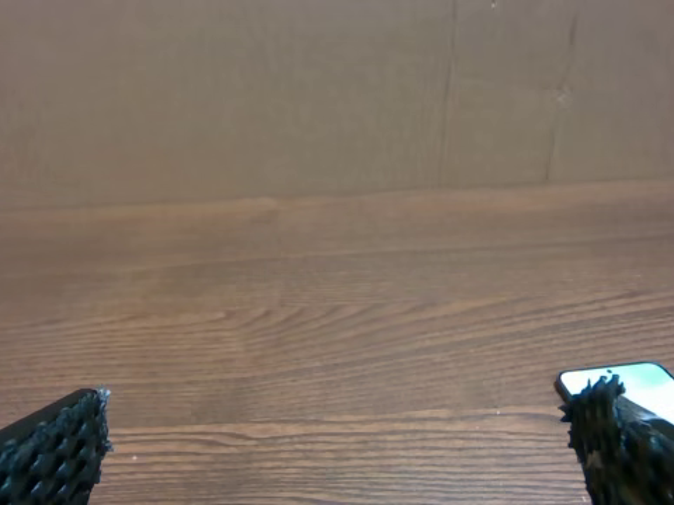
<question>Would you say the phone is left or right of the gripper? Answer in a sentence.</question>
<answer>To line up with the phone, the gripper must shift right.</answer>
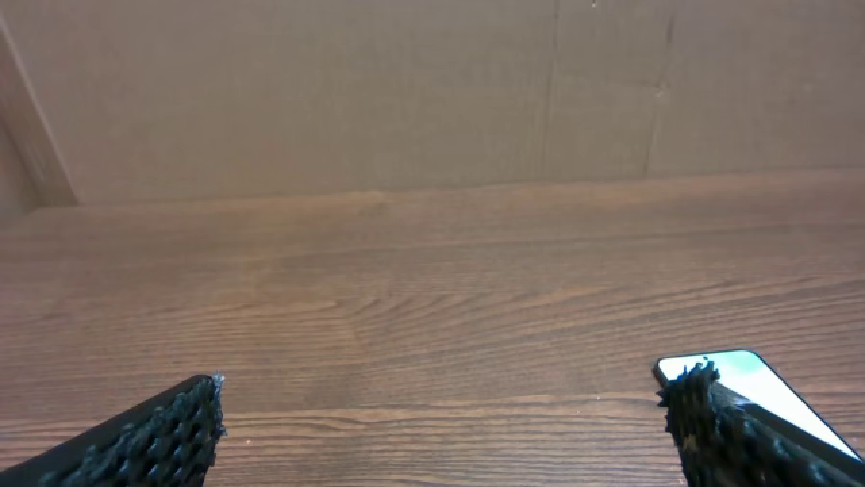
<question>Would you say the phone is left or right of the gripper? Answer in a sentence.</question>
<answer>To line up with the phone, the gripper must shift right.</answer>
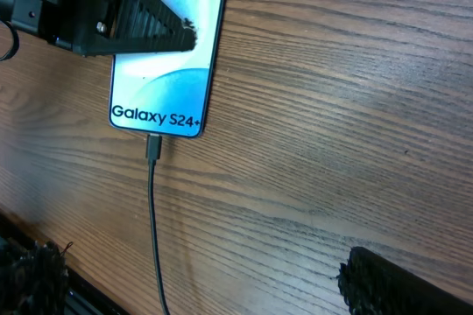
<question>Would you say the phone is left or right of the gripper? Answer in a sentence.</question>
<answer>To line up with the phone, the gripper must shift left.</answer>
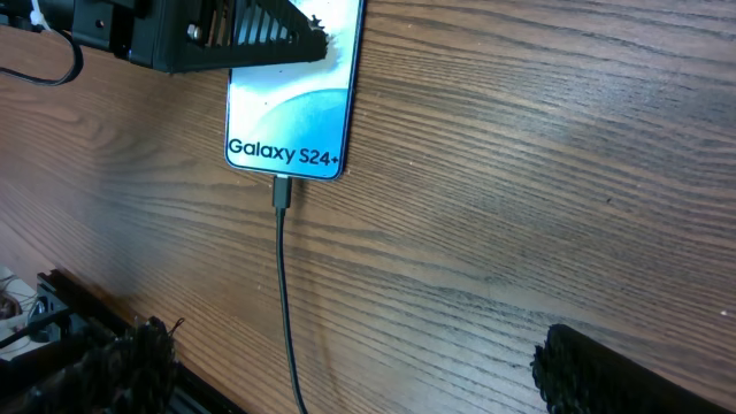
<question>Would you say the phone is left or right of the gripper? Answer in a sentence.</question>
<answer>To line up with the phone, the gripper must shift left.</answer>
